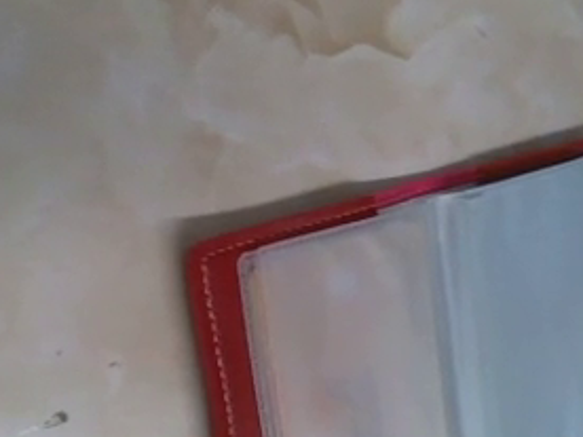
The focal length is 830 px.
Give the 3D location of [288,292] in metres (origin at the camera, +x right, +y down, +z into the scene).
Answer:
(-0.001, 0.019, 0.211)

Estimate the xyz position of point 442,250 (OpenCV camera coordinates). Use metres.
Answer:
(0.042, 0.009, 0.239)

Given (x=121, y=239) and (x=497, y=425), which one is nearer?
(x=121, y=239)

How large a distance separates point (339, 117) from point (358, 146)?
1.0cm

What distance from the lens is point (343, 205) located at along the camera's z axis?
220 millimetres

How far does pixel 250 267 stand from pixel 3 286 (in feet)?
0.19

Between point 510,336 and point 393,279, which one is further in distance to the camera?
point 510,336

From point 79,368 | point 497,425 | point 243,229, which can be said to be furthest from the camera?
point 497,425

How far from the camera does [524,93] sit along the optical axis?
264mm

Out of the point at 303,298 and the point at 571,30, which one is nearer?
the point at 303,298

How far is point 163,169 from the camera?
0.635 feet

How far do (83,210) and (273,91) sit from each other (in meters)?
0.06

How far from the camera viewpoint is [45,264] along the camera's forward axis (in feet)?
0.58

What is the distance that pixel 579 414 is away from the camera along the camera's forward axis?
275mm

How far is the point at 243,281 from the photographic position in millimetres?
200

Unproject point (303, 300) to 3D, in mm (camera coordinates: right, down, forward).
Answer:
(3, 21, 213)

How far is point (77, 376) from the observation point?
0.18m

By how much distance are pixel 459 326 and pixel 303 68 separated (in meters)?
0.09

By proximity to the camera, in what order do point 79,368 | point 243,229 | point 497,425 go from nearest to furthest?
point 79,368, point 243,229, point 497,425

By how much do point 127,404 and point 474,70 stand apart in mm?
139

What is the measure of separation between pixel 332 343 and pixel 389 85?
72 mm

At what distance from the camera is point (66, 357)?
181 mm

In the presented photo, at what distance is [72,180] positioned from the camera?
18.0 centimetres
